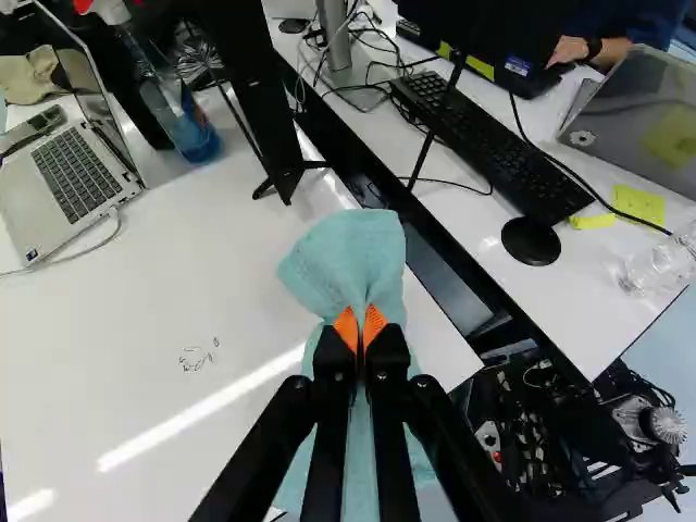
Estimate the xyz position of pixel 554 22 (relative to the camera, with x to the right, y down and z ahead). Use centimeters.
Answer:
(23.9, -30.5, 30.5)

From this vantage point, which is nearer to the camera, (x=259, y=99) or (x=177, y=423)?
(x=259, y=99)

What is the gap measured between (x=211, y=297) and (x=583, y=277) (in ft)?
1.830

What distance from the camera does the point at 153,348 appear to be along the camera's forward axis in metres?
0.359

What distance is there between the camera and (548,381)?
853 mm

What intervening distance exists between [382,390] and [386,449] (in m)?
0.027

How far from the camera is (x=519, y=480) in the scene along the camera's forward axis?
778 mm

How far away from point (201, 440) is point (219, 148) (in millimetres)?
511

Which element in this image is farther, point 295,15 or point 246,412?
point 295,15

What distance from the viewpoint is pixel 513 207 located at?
44.1 cm

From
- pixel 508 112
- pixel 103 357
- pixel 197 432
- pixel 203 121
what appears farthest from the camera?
pixel 508 112

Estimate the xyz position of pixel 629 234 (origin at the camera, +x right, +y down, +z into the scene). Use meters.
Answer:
(0.439, -0.060, 0.413)

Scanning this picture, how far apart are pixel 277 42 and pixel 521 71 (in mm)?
632

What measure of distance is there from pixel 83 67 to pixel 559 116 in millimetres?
838

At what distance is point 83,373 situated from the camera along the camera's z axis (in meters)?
0.344

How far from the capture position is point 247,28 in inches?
9.15

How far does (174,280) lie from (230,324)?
4.90 inches

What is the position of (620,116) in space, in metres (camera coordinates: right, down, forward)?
(0.404, -0.239, 0.388)

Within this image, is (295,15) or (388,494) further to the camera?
(295,15)

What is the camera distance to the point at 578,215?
1.394ft

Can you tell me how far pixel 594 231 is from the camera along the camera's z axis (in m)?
0.417

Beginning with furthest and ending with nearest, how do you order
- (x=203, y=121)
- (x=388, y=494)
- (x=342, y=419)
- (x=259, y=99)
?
1. (x=203, y=121)
2. (x=259, y=99)
3. (x=342, y=419)
4. (x=388, y=494)

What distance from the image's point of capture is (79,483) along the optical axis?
0.949 feet
